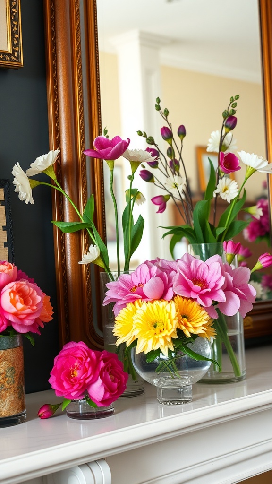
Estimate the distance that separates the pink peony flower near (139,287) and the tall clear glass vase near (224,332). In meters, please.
0.28
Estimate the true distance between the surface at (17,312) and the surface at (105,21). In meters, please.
0.74
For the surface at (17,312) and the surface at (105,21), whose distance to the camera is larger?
surface at (105,21)
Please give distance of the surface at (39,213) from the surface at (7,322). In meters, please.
0.37
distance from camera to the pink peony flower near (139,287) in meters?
1.45
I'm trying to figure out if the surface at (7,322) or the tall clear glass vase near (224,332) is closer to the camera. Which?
surface at (7,322)
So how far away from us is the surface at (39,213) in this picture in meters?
1.66
